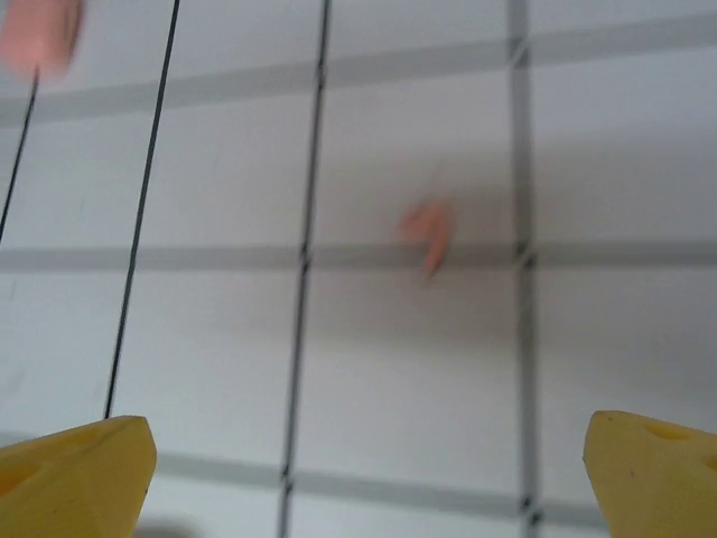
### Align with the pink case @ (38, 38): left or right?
Left.

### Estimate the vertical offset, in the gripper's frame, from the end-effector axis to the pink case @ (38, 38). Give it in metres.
0.081 metres up.

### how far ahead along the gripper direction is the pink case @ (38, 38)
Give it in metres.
About 0.238 metres.

